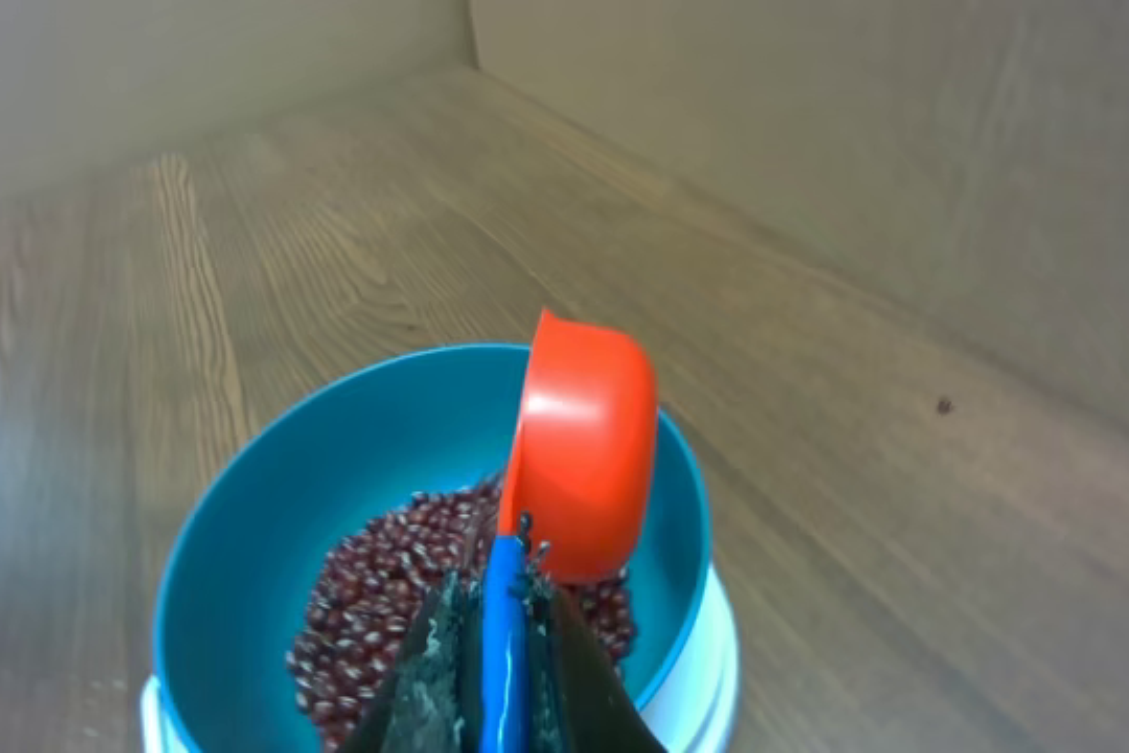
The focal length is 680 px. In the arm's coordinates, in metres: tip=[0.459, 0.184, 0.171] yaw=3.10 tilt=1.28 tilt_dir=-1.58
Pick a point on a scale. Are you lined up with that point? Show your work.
Scale: pixel (688, 710)
Spot straight below the gripper: (522, 622)
Error right in the picture ≈ 0.037 m
Error up in the picture ≈ 0.043 m (as if seen from straight overhead; perspective puts the point's pixel below the landing spot)
Picture right, in the arm's axes = (cos(yaw), sin(yaw)) = (cos(3.10), sin(3.10)) = (-0.999, 0.042)
Picture up, in the arm's axes = (-sin(yaw), cos(yaw)) = (-0.042, -0.999)
Move = error right * picture right + error up * picture up = 0.037 * (-0.999, 0.042) + 0.043 * (-0.042, -0.999) = (-0.039, -0.041) m
New position = tip + move = (0.459, 0.184) + (-0.039, -0.041) = (0.420, 0.143) m
Distance to move = sqrt((-0.039)^2 + (-0.041)^2) = 0.057 m
Lined up (within 0.02 m)? 0.057 >= 0.02, so no
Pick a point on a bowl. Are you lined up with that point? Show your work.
Bowl: pixel (406, 427)
Spot straight below the gripper: (522, 622)
Error right in the picture ≈ -0.061 m
Error up in the picture ≈ 0.149 m
Picture right, in the arm's axes = (cos(yaw), sin(yaw)) = (cos(3.10), sin(3.10)) = (-0.999, 0.042)
Picture up, in the arm's axes = (-sin(yaw), cos(yaw)) = (-0.042, -0.999)
Move = error right * picture right + error up * picture up = -0.061 * (-0.999, 0.042) + 0.149 * (-0.042, -0.999) = (0.055, -0.151) m
New position = tip + move = (0.459, 0.184) + (0.055, -0.151) = (0.514, 0.033) m
Distance to move = sqrt(0.055^2 + (-0.151)^2) = 0.161 m
Lined up (within 0.02 m)? 0.161 >= 0.02, so no
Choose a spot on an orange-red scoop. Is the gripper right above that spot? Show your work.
Orange-red scoop: pixel (582, 452)
Spot straight below the gripper: (522, 622)
Error right in the picture ≈ 0.010 m
Error up in the picture ≈ 0.047 m
Picture right, in the arm's axes = (cos(yaw), sin(yaw)) = (cos(3.10), sin(3.10)) = (-0.999, 0.042)
Picture up, in the arm's axes = (-sin(yaw), cos(yaw)) = (-0.042, -0.999)
Move = error right * picture right + error up * picture up = 0.010 * (-0.999, 0.042) + 0.047 * (-0.042, -0.999) = (-0.012, -0.047) m
New position = tip + move = (0.459, 0.184) + (-0.012, -0.047) = (0.447, 0.137) m
Distance to move = sqrt((-0.012)^2 + (-0.047)^2) = 0.049 m
Lined up (within 0.02 m)? 0.049 >= 0.02, so no
